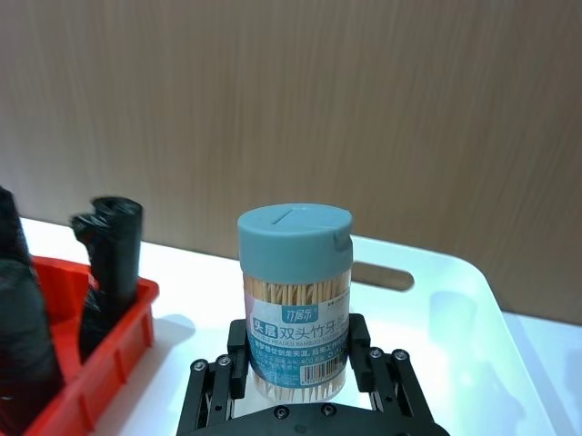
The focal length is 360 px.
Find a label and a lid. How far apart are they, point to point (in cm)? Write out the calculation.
Label: pixel (297, 341), depth ≈ 13.1 cm
Lid: pixel (292, 244), depth ≈ 11.9 cm
Offset across the image ≈ 3.6 cm
Depth offset = 13.1 − 11.9 = 1.2 cm
Straight-line distance = √(offset across the image² + depth offset²) = √(3.6² + 1.2²) = 3.8 cm
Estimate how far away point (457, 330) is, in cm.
37.7
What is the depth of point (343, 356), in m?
0.143
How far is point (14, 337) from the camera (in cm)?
21.9
